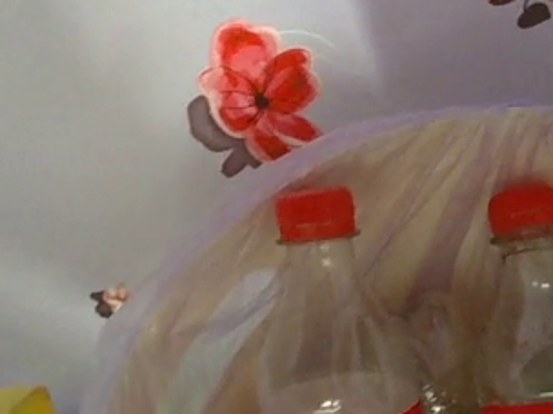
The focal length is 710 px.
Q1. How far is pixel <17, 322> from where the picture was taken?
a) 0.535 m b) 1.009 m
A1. a) 0.535 m

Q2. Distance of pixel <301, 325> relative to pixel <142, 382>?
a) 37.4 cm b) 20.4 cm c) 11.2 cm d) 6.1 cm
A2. d) 6.1 cm

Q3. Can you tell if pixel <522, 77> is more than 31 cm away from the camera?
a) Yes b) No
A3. a) Yes

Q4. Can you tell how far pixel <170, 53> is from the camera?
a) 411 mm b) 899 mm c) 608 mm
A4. a) 411 mm

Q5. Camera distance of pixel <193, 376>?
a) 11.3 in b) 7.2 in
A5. a) 11.3 in

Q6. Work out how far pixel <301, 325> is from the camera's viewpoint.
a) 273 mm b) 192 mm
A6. a) 273 mm

